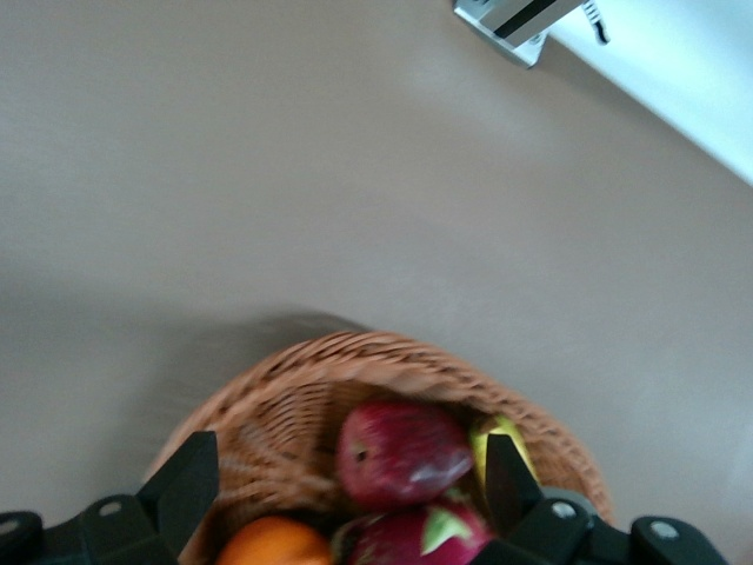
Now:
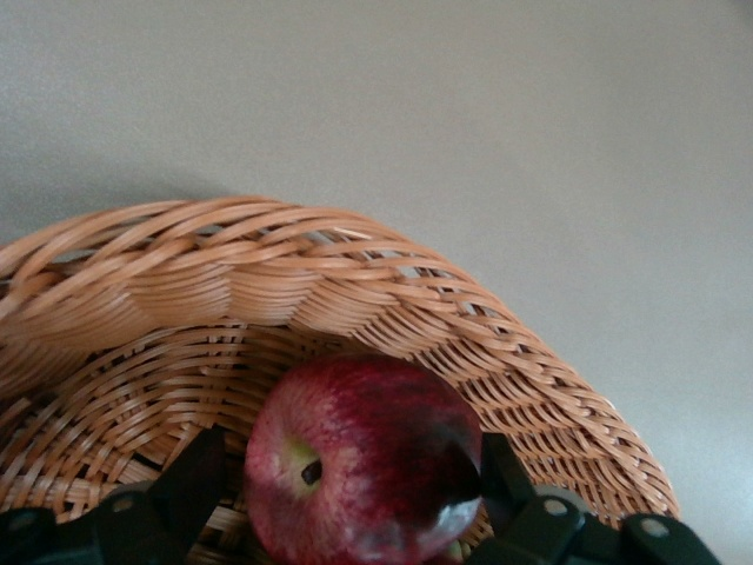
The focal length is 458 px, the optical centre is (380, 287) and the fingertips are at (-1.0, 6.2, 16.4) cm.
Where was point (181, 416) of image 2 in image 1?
[304, 430]
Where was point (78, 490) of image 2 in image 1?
[256, 471]
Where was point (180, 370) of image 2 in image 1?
[301, 407]
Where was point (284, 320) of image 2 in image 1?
[350, 378]
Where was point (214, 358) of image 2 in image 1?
[317, 400]
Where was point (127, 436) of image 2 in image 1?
[280, 442]
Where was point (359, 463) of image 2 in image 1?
[381, 451]
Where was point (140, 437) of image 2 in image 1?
[286, 443]
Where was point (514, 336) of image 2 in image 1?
[473, 379]
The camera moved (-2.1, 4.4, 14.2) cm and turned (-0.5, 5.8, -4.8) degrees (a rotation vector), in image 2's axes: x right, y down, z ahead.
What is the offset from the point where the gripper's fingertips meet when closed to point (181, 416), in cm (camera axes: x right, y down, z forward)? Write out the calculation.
Match in image 1: (304, 430)
Lens distortion: small
Corrected for the turn = (304, 430) rotated by (0.5, -5.8, 4.8) degrees = (244, 420)
Shift in x = 244 - 181 = 63 px
Pixels from centre = 244 - 380 = -136 px
Depth = (focal length * move right - pixels from centre * move ahead) / shift = (458 * (-2.1) - (-136) * 14.2) / 63 = (-961.8 - (-1931.2)) / 63 = 969.4 / 63 = 15.4 cm
Right of the camera = (x - centre x) * depth / focal length = (181 - 380) * 15.4 / 458 = -6.7 cm
Down from the camera = (y - centre y) * depth / focal length = (416 - 287) * 15.4 / 458 = 4.3 cm
From the fingertips = (right, down, depth) - fingertips = (-6.7, 4.3, 15.4) - (-1.0, 6.2, 16.4) = (-5.7, -1.9, -1.0) cm
Would closing now pinch that exact spot? no
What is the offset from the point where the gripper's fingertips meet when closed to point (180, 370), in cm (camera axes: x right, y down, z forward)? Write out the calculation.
Match in image 1: (301, 407)
Lens distortion: small
Corrected for the turn = (301, 407) rotated by (0.5, -5.8, 4.8) degrees = (243, 396)
Shift in x = 243 - 180 = 63 px
Pixels from centre = 243 - 380 = -137 px
Depth = (focal length * move right - pixels from centre * move ahead) / shift = (458 * (-2.1) - (-137) * 14.2) / 63 = (-961.8 - (-1945.4)) / 63 = 983.6 / 63 = 15.6 cm
Right of the camera = (x - centre x) * depth / focal length = (180 - 380) * 15.6 / 458 = -6.8 cm
Down from the camera = (y - centre y) * depth / focal length = (370 - 287) * 15.6 / 458 = 2.8 cm
From the fingertips = (right, down, depth) - fingertips = (-6.8, 2.8, 15.6) - (-1.0, 6.2, 16.4) = (-5.8, -3.4, -0.8) cm
Would closing now pinch that exact spot? no
